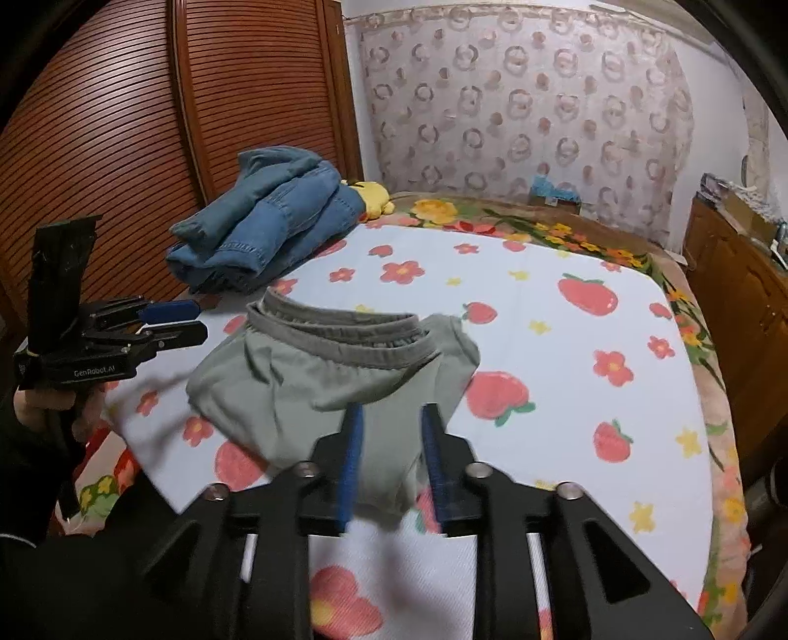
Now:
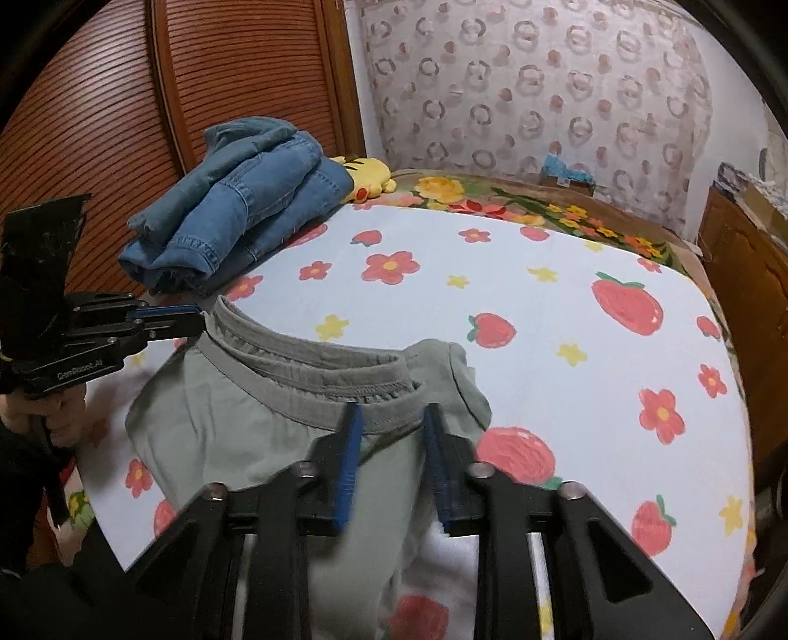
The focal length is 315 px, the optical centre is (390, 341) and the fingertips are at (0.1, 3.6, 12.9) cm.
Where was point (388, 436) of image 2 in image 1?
[412, 368]
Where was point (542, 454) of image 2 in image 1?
[519, 388]
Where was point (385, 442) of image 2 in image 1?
[411, 373]
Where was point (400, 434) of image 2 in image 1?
[421, 364]
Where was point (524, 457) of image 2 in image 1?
[505, 390]
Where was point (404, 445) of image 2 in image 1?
[425, 375]
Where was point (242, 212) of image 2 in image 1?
[284, 226]
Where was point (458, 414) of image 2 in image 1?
[457, 355]
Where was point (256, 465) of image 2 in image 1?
[315, 400]
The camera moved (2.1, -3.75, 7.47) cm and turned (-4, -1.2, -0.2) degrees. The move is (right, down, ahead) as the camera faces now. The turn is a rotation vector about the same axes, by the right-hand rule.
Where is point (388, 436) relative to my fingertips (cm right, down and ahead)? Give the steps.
Match in image 1: (412, 368)
Lens distortion: small
Without the rotation = (412, 368) rotated by (4, 1.2, 0.2) degrees = (418, 346)
Disparity in y = 346 - 436 = -90 px
Pixels from centre = 346 - 341 = 5 px
Depth = (focal length * move down - pixels from centre * move ahead) / disparity = (315 * (-3.75) - 5 * 7.47) / (-90) = (-1181.25 - 37.35) / (-90) = -1218.6 / (-90) = 13.5 cm
Right of the camera = (x - centre x) * depth / focal length = (388 - 390) * 13.5 / 315 = -0.1 cm
Down from the camera = (y - centre y) * depth / focal length = (436 - 341) * 13.5 / 315 = 4.1 cm
From the fingertips = (right, down, depth) - fingertips = (-0.1, 4.1, 13.5) - (0.1, 3.6, 12.9) = (-0.2, 0.5, 0.6) cm
Would closing now pinch that exact spot? maybe
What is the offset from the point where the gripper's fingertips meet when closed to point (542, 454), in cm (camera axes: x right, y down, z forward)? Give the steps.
Match in image 1: (519, 388)
Lens distortion: too large to triangulate
Depth ~ 13.7 cm
Right of the camera ~ 7.6 cm
Down from the camera ~ 5.6 cm
From the fingertips = (right, down, depth) - fingertips = (7.6, 5.6, 13.7) - (0.1, 3.6, 12.9) = (7.5, 2.0, 0.8) cm
Would closing now pinch that exact spot? no
